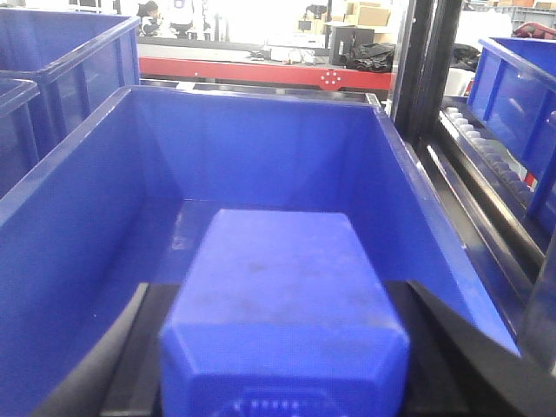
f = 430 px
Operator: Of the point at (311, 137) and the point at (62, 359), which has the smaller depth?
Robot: The point at (62, 359).
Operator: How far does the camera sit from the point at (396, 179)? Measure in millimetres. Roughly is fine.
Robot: 442 mm.
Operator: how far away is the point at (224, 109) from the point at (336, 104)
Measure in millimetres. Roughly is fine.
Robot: 149 mm.
